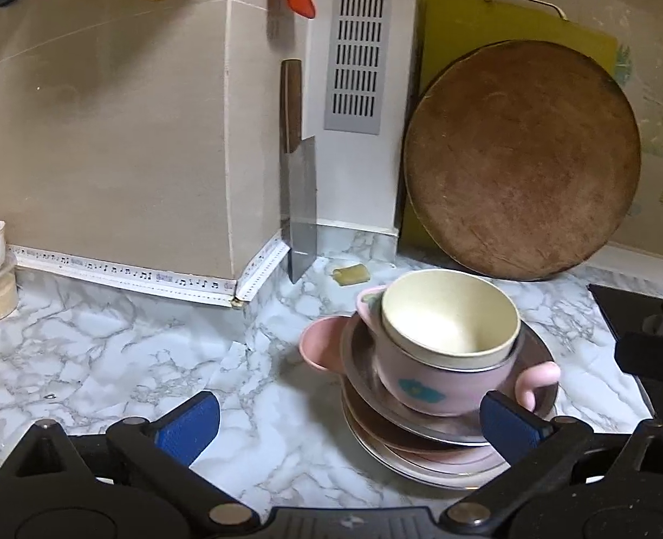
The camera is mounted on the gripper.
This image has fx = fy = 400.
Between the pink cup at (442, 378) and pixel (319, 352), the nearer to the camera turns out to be the pink cup at (442, 378).
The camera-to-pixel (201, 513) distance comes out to 2.3 inches.
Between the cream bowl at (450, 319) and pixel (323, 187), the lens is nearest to the cream bowl at (450, 319).
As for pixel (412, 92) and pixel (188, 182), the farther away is pixel (412, 92).
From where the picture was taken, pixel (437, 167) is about 21.2 inches away.
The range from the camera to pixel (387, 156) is 22.3 inches.
